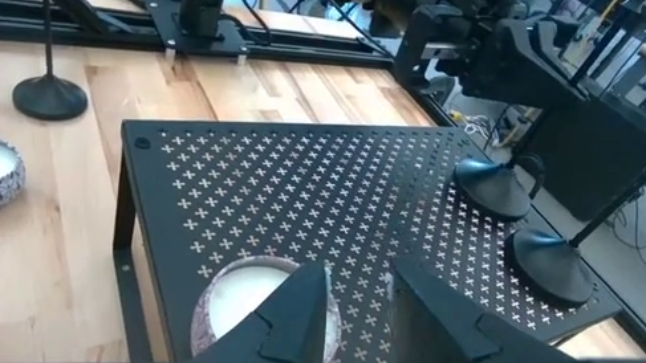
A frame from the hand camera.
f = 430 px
Q: Camera-to-surface at (519, 297) range?
A: Around 29.2 cm.
Q: Camera-to-surface at (541, 266) range?
A: Around 30.4 cm.
Q: Camera-to-surface at (265, 204) range?
A: Around 27.2 cm.
Q: Camera-to-surface at (633, 93) range?
A: Around 290.2 cm.
